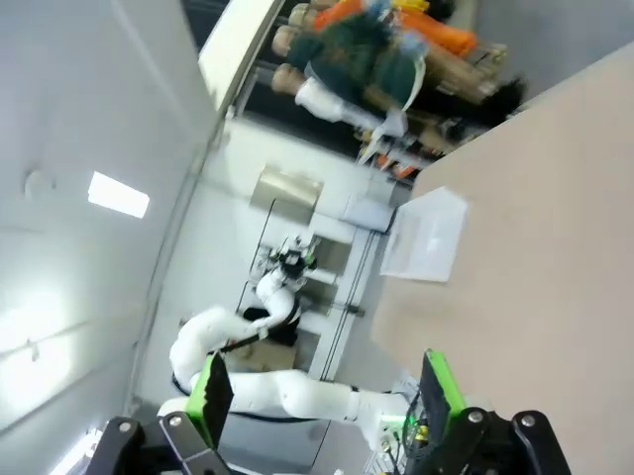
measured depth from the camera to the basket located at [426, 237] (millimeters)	935
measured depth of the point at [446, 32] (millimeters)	2385
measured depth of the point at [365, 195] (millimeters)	4467
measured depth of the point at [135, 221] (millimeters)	2963
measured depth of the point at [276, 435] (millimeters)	3823
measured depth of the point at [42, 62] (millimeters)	1168
